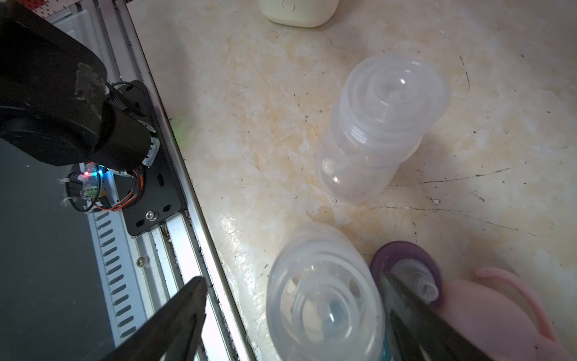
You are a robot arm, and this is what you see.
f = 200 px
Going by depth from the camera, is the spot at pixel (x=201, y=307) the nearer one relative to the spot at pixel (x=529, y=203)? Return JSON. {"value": true}
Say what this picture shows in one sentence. A robot gripper is positioned around a translucent capped container on a cream marbled surface, with other plastic items nearby and a wired black device on metal rails to the left.
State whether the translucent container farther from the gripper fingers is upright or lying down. Upright
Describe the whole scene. Several plastic items, including two translucent capped containers, a purple ring-shaped piece and a pink item with a handle, sit on a cream, marbled surface with a few dark cracks. Dark gripper fingers reach in from the bottom around one of the translucent containers. On the left, a black device with wires and small lights is mounted by metal rails at the edge of the surface.
